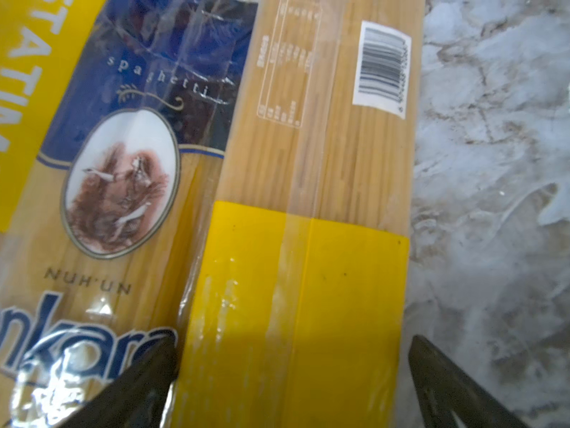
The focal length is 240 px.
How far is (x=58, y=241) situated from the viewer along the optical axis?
9.0cm

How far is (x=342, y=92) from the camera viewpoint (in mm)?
97

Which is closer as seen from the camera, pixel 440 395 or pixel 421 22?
pixel 440 395

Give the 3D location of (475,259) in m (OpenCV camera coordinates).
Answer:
(0.089, 0.020, 0.108)

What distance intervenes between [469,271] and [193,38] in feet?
0.518

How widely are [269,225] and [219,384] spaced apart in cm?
5.2

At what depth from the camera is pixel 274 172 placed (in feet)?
0.303

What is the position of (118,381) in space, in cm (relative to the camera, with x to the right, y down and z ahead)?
(-4.9, 4.6, 7.3)

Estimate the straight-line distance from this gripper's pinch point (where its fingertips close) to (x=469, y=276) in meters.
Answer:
0.086

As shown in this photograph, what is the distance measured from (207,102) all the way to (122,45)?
0.042 meters

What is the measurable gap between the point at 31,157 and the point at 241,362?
117 mm

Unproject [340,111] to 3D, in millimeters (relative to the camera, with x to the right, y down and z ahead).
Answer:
(22, -39, 96)

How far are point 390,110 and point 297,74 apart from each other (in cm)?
4.1

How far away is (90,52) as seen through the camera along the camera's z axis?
0.103 meters

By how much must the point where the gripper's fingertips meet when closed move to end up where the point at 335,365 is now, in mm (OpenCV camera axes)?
(15, -1, -13)

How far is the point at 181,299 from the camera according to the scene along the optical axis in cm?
9.2

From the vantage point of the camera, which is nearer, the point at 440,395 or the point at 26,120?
the point at 440,395

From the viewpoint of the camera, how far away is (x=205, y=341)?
0.274 ft

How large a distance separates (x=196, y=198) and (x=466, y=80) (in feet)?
0.485

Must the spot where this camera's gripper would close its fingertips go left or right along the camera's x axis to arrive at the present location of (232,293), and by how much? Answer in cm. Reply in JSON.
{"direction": "left", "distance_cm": 2.1}

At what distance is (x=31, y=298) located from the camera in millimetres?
86

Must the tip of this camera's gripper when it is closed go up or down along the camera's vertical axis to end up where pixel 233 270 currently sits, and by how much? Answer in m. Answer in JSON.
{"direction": "up", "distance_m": 0.031}

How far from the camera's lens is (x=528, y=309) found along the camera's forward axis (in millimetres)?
103

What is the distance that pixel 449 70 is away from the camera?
0.126 metres
